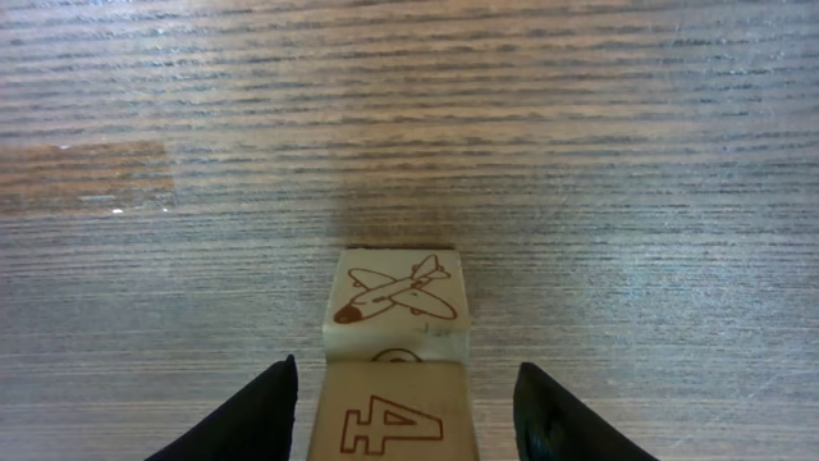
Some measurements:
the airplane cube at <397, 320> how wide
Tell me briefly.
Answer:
Around 2.9 centimetres across.
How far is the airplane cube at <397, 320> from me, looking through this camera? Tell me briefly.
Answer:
Estimated at 8.4 centimetres.
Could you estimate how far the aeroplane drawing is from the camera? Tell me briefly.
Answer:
That's 9.2 centimetres.
